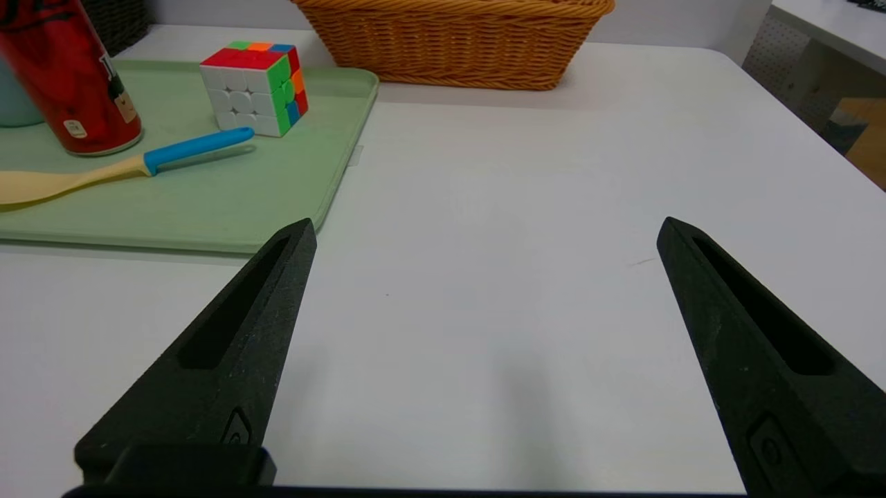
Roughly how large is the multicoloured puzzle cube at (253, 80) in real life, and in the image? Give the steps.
True span ~ 7.9 cm
Edge pixels: (243, 41), (268, 135)
Span in the image = sqrt((268 - 243)**2 + (135 - 41)**2) = 97 px
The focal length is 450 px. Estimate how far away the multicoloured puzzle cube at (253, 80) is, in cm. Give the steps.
Distance from the camera = focal length * true span / span in the image = 450 * 7.9 / 97 = 36.6 cm
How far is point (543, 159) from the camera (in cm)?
35.4
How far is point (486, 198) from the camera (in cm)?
31.3
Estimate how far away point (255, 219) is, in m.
0.289
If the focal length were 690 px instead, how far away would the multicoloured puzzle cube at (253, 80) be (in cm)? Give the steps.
Distance from the camera = focal length * true span / span in the image = 690 * 7.9 / 97 = 56.2 cm
